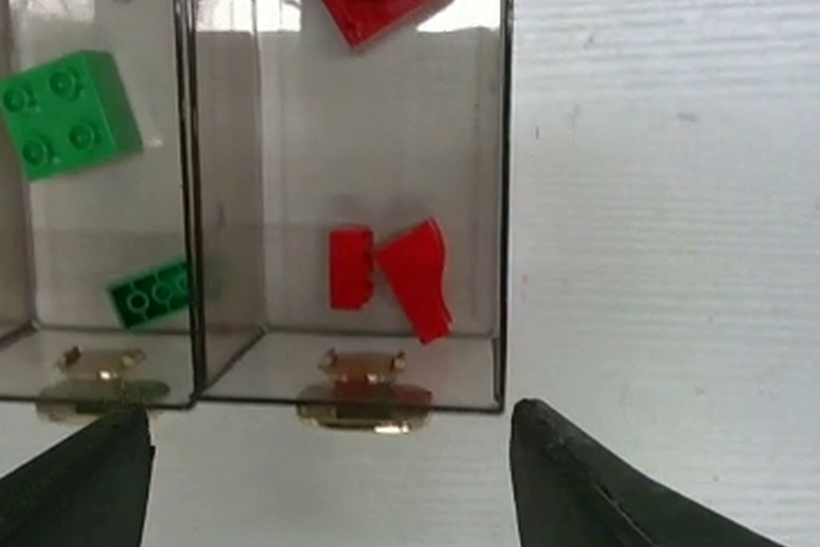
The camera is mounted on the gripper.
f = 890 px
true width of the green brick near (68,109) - 3.5 cm
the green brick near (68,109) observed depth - 26.2 cm
